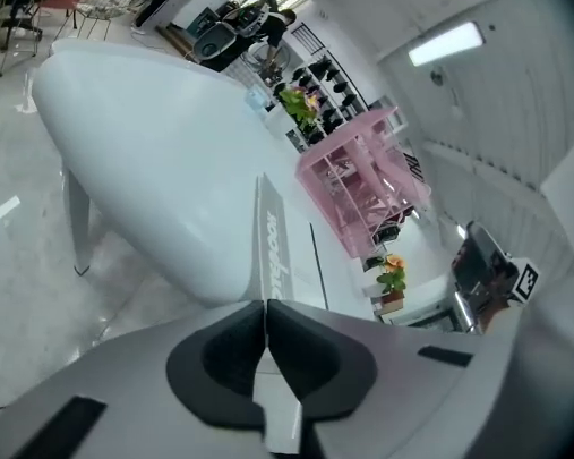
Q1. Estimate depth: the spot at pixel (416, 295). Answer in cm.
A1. 439.9 cm

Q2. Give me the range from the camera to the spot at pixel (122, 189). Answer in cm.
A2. 7.5 cm

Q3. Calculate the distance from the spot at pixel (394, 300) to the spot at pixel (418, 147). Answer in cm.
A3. 390.0 cm

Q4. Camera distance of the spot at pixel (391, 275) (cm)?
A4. 41.6 cm

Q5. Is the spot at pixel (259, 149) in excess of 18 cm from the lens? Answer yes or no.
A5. Yes

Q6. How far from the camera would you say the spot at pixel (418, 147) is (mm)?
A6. 3060 mm

